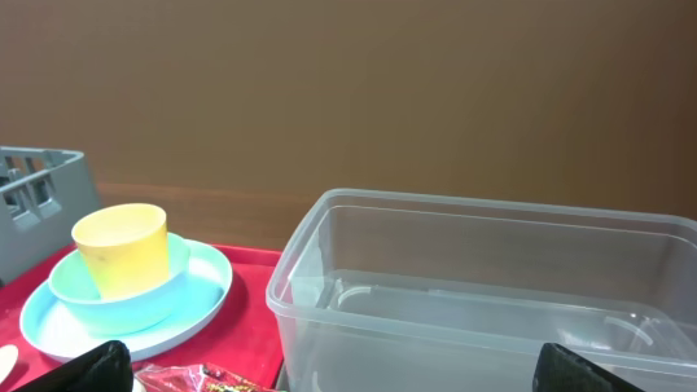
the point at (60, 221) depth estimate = 18.1 in
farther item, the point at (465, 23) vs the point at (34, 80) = The point at (34, 80)
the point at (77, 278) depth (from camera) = 14.8 in
